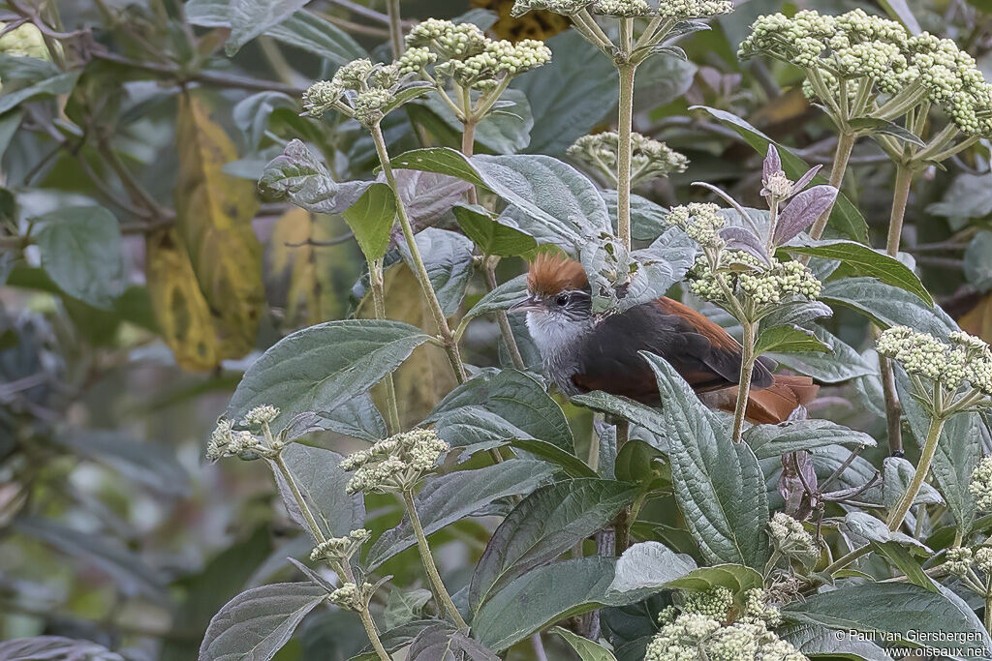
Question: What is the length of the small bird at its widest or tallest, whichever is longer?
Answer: ~0.138 m

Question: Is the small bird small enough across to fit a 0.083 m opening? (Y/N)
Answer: Y

